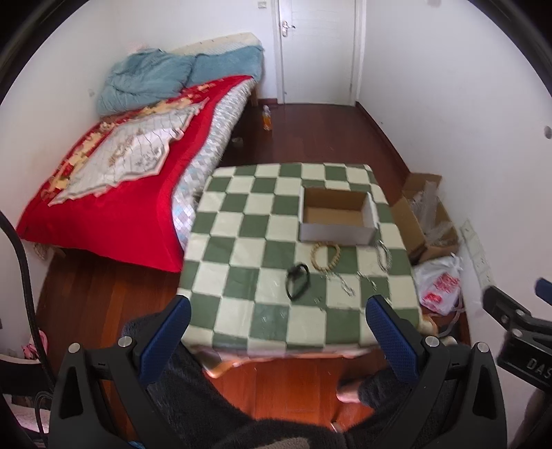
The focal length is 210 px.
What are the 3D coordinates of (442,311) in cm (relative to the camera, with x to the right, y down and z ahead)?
(73.0, 34.2, 68.3)

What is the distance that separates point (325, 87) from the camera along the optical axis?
1900 millimetres

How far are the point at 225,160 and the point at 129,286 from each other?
3.445ft

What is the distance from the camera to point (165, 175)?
0.602 meters

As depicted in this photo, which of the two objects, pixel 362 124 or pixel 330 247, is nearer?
pixel 330 247

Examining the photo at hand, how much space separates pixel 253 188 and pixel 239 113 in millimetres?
771

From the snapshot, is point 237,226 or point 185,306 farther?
point 237,226

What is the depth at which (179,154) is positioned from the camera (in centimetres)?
68.7

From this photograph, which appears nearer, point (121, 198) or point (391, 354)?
point (391, 354)

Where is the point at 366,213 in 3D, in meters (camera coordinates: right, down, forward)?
(0.224, -0.053, 0.500)

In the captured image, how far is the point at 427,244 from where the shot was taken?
74.2 cm

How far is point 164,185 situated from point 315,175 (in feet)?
1.547

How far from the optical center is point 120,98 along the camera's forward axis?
1.197 meters

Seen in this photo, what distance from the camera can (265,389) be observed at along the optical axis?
632 millimetres

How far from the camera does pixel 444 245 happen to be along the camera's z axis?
71.8 centimetres

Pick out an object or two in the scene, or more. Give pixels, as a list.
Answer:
- bead bracelet (325, 256)

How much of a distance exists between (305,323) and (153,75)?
2157mm

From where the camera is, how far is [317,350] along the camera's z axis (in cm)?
36.4
